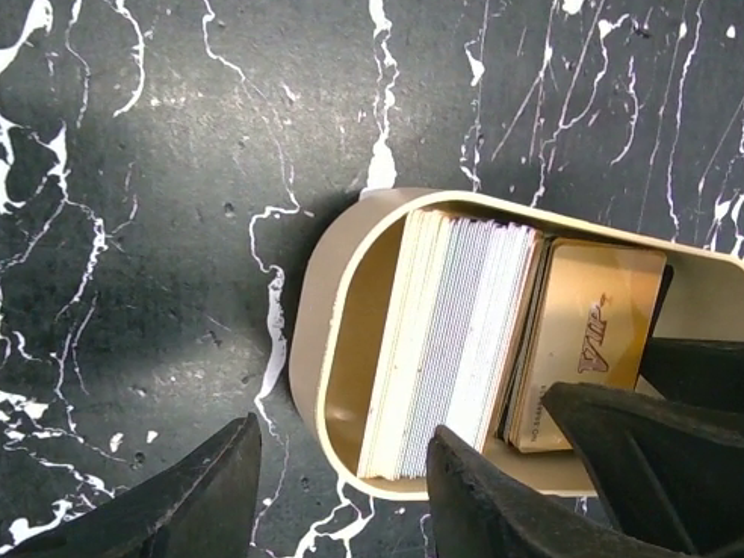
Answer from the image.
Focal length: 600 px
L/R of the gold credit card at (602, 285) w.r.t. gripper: Right.
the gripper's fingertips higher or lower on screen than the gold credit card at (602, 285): Lower.
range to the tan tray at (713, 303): 0.249 m.
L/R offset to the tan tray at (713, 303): 0.156 m to the right.
